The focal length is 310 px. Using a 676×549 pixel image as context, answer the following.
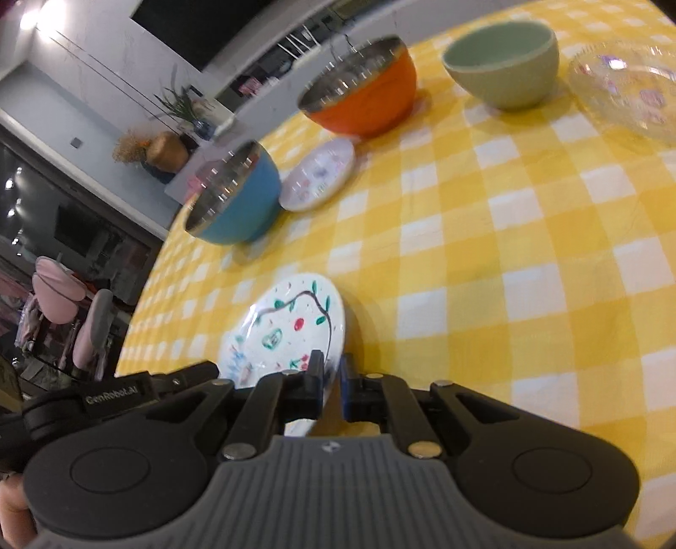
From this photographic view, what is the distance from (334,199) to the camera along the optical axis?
285mm

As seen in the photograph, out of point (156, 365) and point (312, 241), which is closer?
point (312, 241)

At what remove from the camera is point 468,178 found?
0.193 m

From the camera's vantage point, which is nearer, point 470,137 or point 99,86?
point 470,137

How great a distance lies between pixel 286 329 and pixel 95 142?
2.929 m

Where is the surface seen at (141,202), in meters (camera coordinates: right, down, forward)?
(-1.646, -0.706, 2.327)

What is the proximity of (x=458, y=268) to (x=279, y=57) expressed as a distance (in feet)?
6.324

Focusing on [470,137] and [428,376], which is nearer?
[428,376]

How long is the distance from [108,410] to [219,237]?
22.1 cm

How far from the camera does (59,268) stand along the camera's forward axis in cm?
121.4

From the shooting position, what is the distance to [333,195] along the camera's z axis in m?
0.288

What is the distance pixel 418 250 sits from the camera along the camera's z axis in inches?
7.62

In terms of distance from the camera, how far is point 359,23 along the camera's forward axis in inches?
46.85

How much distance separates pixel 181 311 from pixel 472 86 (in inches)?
16.58

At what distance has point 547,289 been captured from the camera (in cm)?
12.7

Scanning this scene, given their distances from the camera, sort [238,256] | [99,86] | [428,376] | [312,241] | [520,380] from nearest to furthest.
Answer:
[520,380] → [428,376] → [312,241] → [238,256] → [99,86]

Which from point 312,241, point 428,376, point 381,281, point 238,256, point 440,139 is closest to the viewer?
point 428,376

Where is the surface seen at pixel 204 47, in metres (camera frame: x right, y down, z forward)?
(-0.760, -1.412, 1.377)

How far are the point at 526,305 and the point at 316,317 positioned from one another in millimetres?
112

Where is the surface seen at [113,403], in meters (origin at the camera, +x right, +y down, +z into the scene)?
(-0.112, 0.061, 0.125)

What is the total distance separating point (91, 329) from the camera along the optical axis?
4.095 feet

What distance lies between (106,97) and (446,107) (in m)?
2.754

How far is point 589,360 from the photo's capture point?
0.327ft
